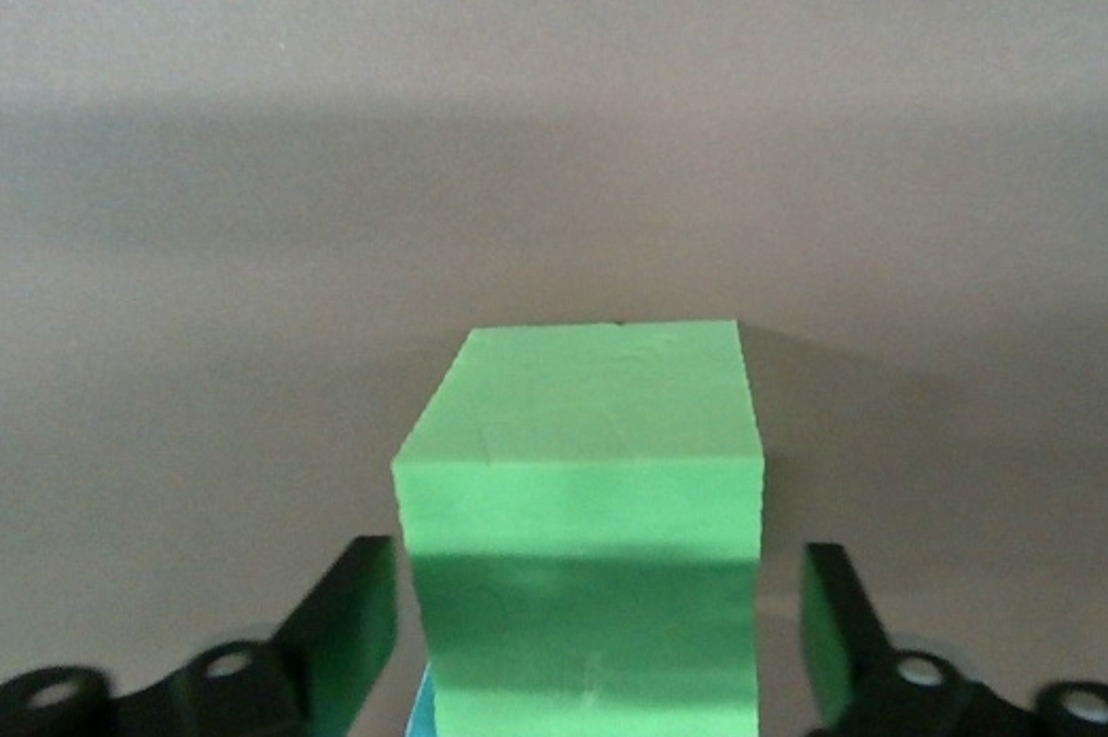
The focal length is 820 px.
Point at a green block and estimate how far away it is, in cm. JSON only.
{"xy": [581, 464], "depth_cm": 12.3}
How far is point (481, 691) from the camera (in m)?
0.137
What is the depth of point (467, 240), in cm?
17.7
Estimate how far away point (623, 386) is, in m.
0.149
